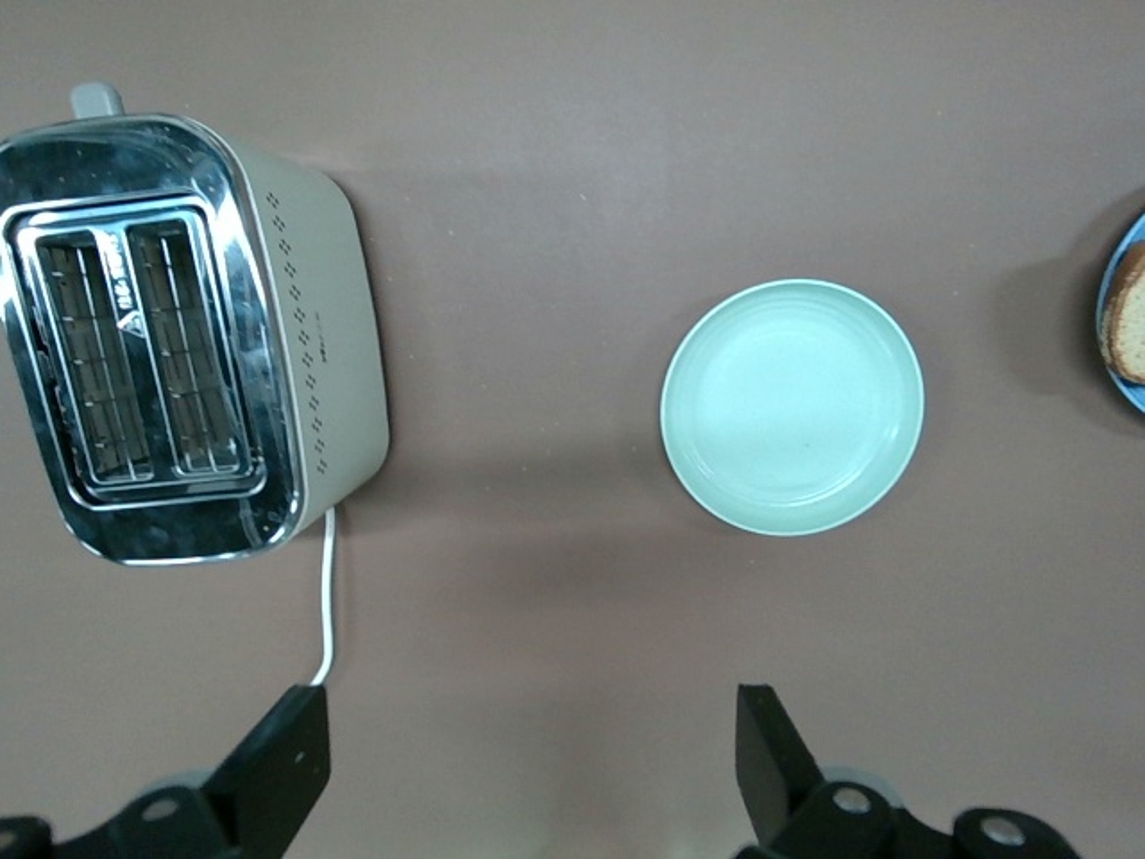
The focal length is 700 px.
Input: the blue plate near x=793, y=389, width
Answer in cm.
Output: Maybe 20.0 cm.
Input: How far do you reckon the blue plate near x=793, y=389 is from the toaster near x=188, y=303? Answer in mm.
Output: About 424 mm apart.
